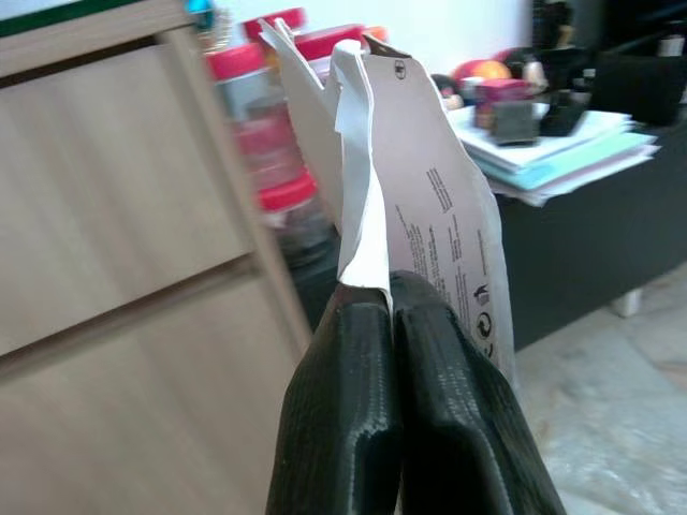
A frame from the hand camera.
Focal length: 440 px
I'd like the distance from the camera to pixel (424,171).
12.5 centimeters.

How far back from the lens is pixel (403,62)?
12.0 centimeters.

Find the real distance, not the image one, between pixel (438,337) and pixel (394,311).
1.1 centimeters.

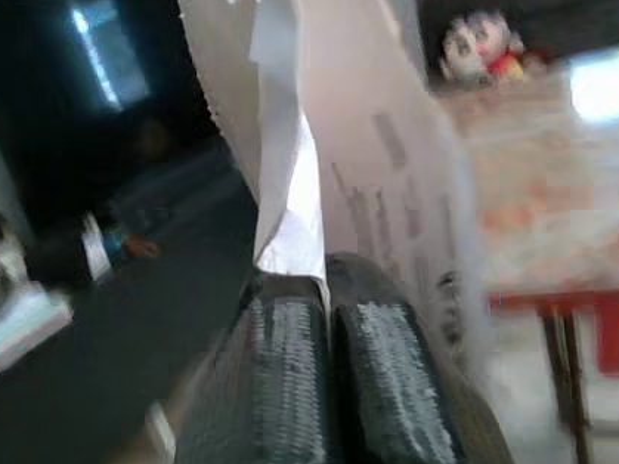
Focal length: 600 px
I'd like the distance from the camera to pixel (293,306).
7.0 centimeters.

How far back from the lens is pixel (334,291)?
7.7 centimeters.

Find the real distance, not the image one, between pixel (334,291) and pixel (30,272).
91.4 centimeters.

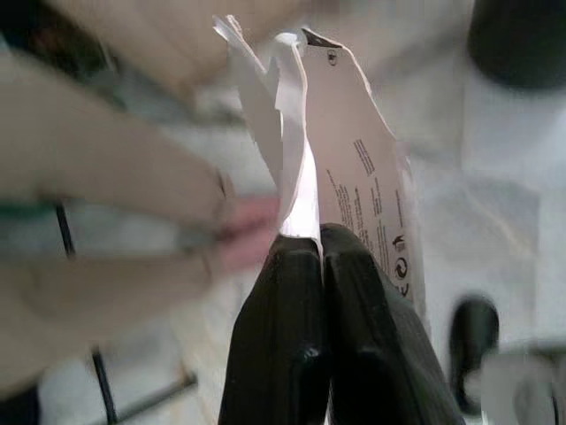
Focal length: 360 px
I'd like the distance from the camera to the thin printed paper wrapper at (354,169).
14.4 centimeters.

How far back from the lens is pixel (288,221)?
8.2 centimeters.

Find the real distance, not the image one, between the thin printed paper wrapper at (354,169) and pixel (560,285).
57.8 centimeters.

